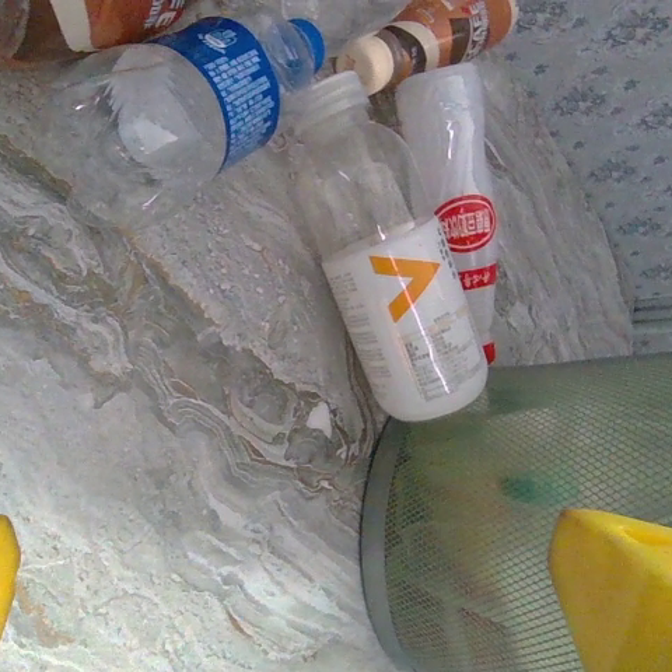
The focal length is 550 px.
Find the left/right offset of the blue label at column 220, row 48 relative to the tips of the gripper. Give it in mm. A rough figure will do. Number only. Use signs: + is right.
=> -23
I need to line up with the blue-capped bottle at column 156, row 115. How far sideways? Give it in mm. A rough figure will do. Number only. Count right as positive.
=> -42
tcp to the blue-capped bottle at column 156, row 115 along the approach axis, how far
Give it in mm. A rough figure will do. Number only.
=> 129
Alignment to the brown-labelled bottle at column 436, row 34, two components please: lateral and vertical. Give it in mm. A rough figure will do. Number only. Use signs: + is right and up.
=> [98, 96]
How far would my fingertips travel in a straight line to get to the orange label at column 420, row 273? Give it in mm. A rough figure will do. Number only.
=> 209
Teleop check: in the wrist view, should I jog up or down to line up with the blue-capped bottle at column 156, row 115, and how far? Give it in mm. A rough figure will do. Number only. Use signs: + is up.
=> 59
